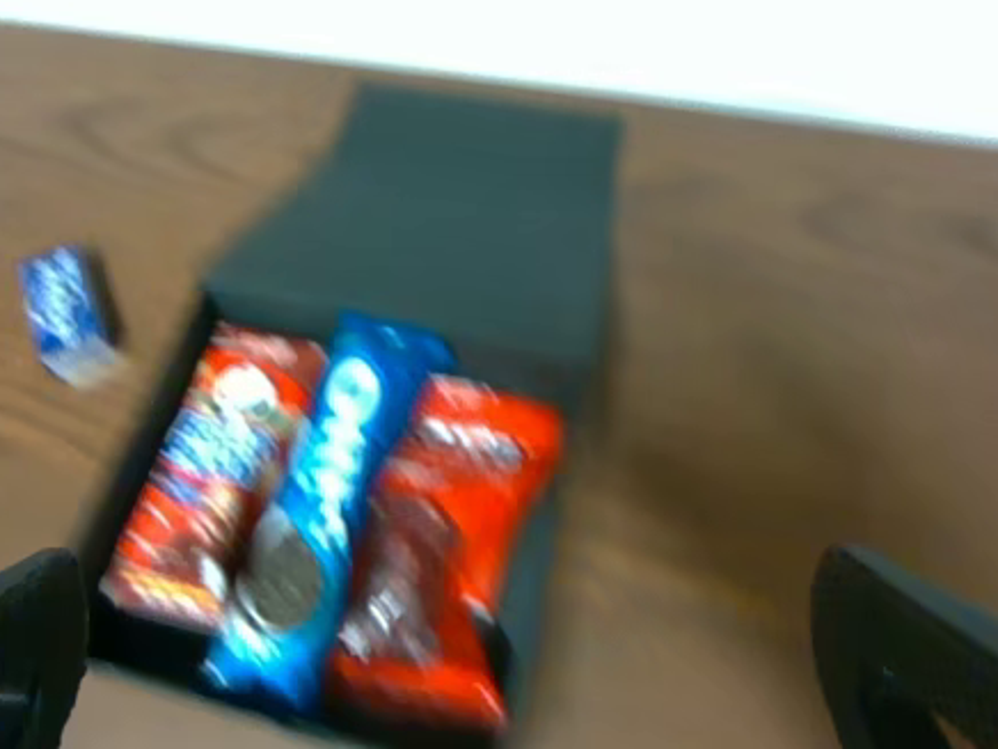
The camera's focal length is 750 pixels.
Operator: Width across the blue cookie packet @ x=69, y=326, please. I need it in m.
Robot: Something like 0.043 metres.
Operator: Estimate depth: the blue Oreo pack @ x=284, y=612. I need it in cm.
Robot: Approximately 29.6 centimetres.
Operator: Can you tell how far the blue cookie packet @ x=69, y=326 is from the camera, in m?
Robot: I'd estimate 0.432 metres.
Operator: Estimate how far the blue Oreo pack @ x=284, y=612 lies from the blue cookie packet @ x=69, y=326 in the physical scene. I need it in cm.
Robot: Around 23.5 centimetres, point to point.
